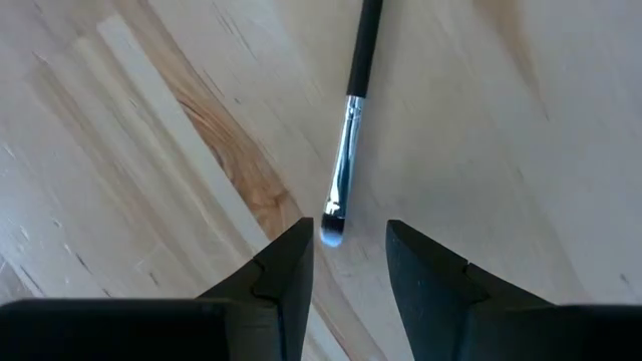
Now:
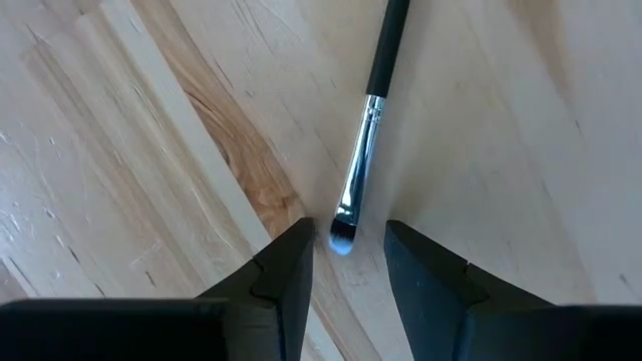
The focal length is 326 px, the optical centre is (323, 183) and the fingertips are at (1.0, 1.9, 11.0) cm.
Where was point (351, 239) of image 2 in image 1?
[340, 231]
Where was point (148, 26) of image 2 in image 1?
[143, 46]
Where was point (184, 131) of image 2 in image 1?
[180, 139]
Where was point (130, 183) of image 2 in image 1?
[132, 190]
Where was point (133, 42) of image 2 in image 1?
[130, 60]
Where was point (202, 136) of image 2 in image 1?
[197, 144]
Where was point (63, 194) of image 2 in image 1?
[69, 204]
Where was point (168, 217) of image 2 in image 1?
[169, 219]
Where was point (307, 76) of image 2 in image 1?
[291, 82]
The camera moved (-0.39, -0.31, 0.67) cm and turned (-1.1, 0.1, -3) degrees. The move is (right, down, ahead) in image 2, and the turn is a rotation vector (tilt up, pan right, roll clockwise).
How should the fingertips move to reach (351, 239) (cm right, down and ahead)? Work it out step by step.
Match in image 1: (340, 231)
Lens distortion: small
Without the rotation = (340, 231) rotated by (1.1, -0.1, 3) degrees = (337, 225)
Disparity in x = 337 − 351 = -14 px
Pixels from centre = 337 − 323 = 14 px
Depth = (focal length × move right − pixels from centre × move ahead) ÷ disparity = (326 × (-0.39) − 14 × 0.67) ÷ (-14) = (-127.14 − 9.38) ÷ (-14) = -136.52 ÷ (-14) = 9.8 cm
Right of the camera = (x − centre x) × depth ÷ focal length = (351 − 323) × 9.8 ÷ 326 = 0.8 cm
Down from the camera = (y − centre y) × depth ÷ focal length = (239 − 183) × 9.8 ÷ 326 = 1.7 cm
From the fingertips = (right, down, depth) − fingertips = (0.8, 1.7, 9.8) − (1.0, 1.9, 11.0) = (-0.2, -0.2, -1.2) cm
Between the fingers? yes
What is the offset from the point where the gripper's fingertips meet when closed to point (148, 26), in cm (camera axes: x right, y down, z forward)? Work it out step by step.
Match in image 1: (143, 46)
Lens distortion: small
Without the rotation = (143, 46) rotated by (1.1, -0.1, 3) degrees = (148, 29)
Disparity in y = 29 − 26 = 3 px, too small to triangulate
Depth ≈ 9.6 cm
Right of the camera = (x − centre x) × depth ÷ focal length = (148 − 323) × 9.6 ÷ 326 = -5.2 cm
Down from the camera = (y − centre y) × depth ÷ focal length = (26 − 183) × 9.6 ÷ 326 = -4.6 cm
From the fingertips = (right, down, depth) − fingertips = (-5.2, -4.6, 9.6) − (1.0, 1.9, 11.0) = (-6.2, -6.5, -1.4) cm
Between the fingers? no
